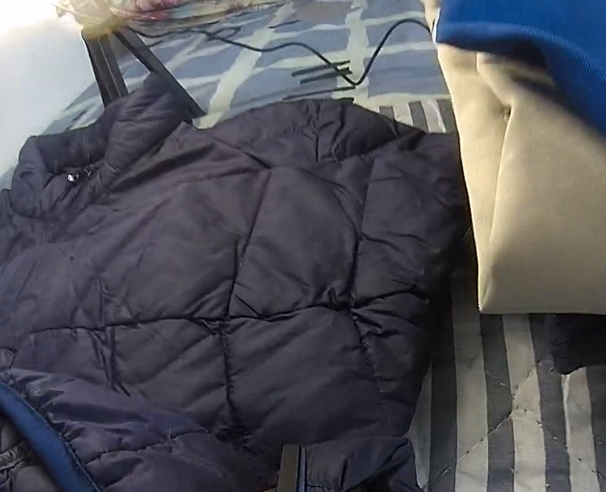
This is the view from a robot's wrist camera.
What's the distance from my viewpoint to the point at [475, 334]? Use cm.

Roughly 17.1 cm from the viewpoint.

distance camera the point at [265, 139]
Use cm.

Close to 28.0 cm.

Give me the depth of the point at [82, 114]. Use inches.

Looks like 25.9 in.

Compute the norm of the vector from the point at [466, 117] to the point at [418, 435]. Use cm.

It comes to 12.2 cm.

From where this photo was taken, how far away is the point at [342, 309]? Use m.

Around 0.165 m.

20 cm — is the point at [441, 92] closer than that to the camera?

Nope.

